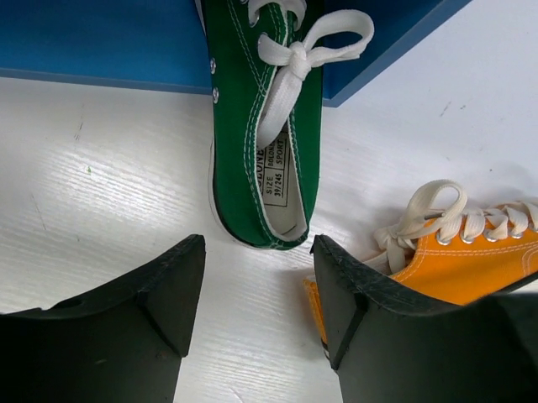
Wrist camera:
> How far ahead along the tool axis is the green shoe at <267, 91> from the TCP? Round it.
6 centimetres.
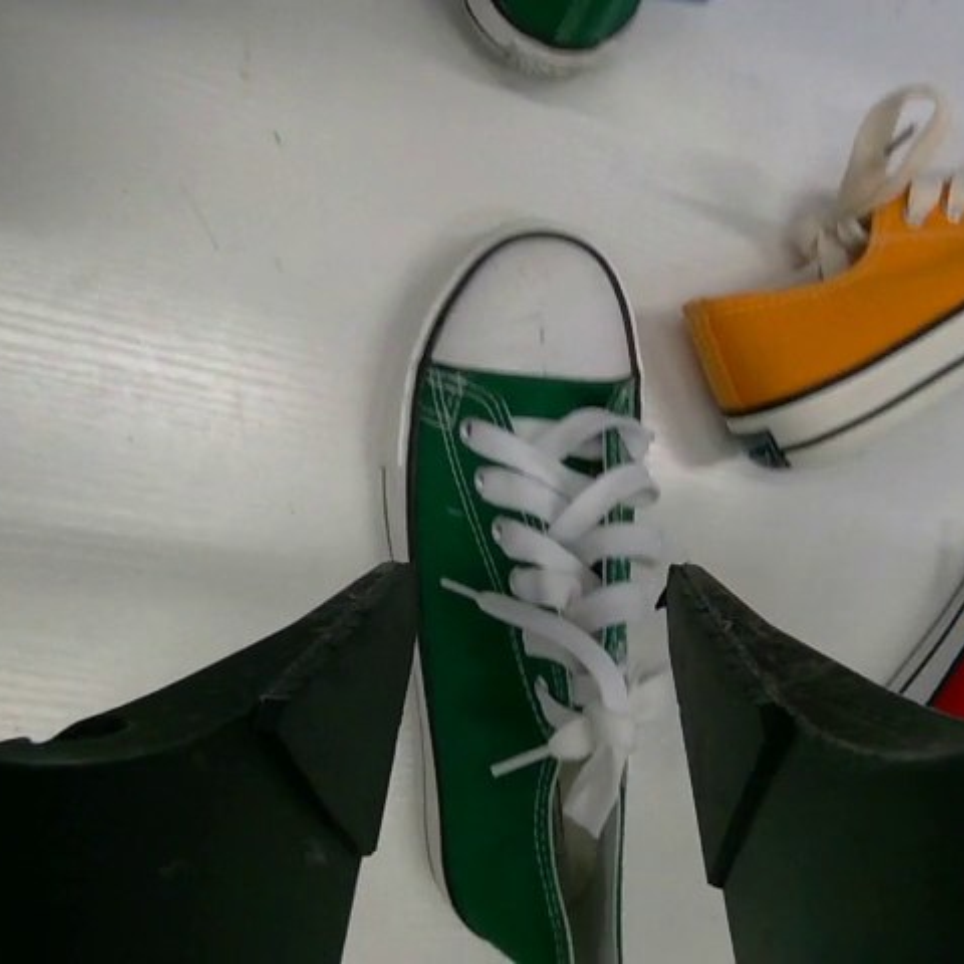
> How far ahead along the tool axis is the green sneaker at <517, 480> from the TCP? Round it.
8 centimetres.
